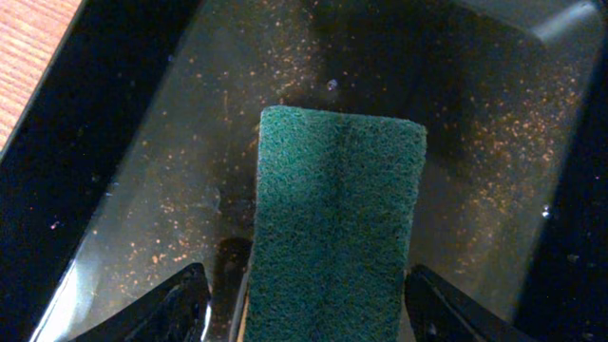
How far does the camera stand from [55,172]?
0.097m

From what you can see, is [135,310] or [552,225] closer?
[135,310]

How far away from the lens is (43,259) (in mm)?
107

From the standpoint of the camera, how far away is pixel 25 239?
9.7cm

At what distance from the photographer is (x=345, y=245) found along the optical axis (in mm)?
95

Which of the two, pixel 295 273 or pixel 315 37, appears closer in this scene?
pixel 295 273

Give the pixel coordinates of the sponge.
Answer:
[334,209]

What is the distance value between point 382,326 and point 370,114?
0.080 metres

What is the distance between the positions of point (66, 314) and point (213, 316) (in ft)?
0.184

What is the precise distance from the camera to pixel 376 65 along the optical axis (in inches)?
5.21

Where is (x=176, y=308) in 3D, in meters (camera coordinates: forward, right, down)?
(0.074, -0.031, 0.033)

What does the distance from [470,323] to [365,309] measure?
3.6 cm

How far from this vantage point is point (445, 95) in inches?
5.22

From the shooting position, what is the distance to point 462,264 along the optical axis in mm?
126

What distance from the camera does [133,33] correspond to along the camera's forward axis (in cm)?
10.5

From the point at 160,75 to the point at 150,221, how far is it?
0.193 ft

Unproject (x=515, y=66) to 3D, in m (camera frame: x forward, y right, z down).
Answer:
(0.135, 0.093, -0.047)

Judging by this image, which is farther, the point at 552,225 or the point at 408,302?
the point at 552,225
